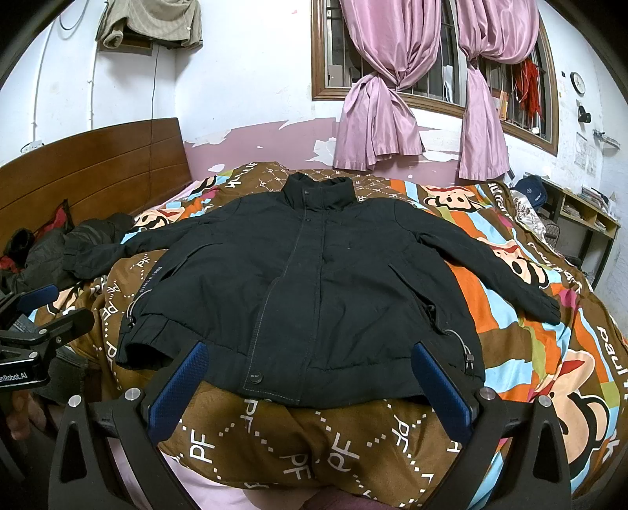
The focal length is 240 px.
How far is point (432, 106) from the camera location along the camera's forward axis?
999 millimetres

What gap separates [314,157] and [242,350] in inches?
52.07

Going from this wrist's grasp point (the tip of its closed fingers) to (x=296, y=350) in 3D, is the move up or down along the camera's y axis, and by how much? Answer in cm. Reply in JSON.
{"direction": "down", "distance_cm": 3.1}

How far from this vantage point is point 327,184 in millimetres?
732

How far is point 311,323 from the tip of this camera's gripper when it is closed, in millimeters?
91

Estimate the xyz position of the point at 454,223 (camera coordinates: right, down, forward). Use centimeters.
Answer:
(57.2, -19.5, 81.9)

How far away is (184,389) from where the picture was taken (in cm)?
8.0

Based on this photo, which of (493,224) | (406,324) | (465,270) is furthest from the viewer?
(493,224)

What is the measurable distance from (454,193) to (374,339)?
1184 mm

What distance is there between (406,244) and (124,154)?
4.079 feet

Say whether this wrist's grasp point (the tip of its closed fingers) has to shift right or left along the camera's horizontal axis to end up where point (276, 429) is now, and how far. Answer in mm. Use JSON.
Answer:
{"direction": "left", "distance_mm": 27}

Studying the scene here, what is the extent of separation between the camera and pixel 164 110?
1.037 metres

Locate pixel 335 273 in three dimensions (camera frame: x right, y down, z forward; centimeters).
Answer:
(3.9, 0.1, 36.6)

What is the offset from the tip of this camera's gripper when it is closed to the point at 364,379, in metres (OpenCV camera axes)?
(0.041, 0.048, 0.044)

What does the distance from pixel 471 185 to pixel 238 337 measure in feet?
5.068

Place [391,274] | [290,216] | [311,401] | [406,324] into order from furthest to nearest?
1. [290,216]
2. [391,274]
3. [406,324]
4. [311,401]

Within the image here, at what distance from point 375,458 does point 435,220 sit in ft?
1.810

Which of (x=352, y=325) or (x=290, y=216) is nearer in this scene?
(x=352, y=325)

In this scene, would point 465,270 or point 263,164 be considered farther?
point 263,164

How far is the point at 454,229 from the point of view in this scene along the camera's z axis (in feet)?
1.629

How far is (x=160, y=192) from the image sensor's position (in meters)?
1.113

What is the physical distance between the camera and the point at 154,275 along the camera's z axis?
0.264 metres

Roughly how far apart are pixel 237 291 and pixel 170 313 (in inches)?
2.72

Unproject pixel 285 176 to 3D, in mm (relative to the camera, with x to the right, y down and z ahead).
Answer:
(-113, -438, 1032)

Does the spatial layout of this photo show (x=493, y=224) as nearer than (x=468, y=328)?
No

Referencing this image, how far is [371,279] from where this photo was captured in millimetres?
312

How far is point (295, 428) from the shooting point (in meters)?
0.154
